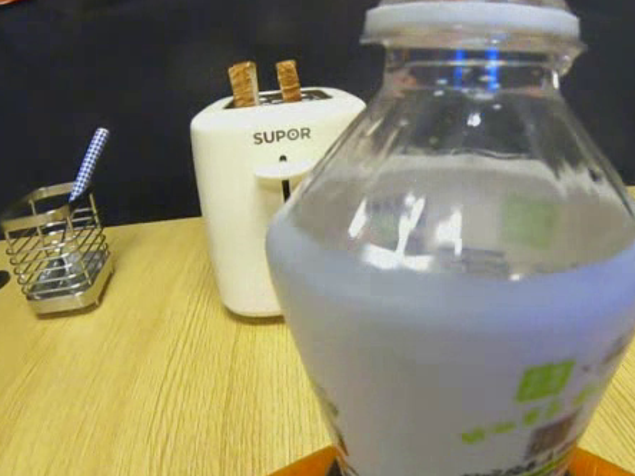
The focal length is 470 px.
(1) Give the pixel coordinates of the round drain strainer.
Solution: There isn't a round drain strainer in this view.
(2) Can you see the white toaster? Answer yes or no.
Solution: yes
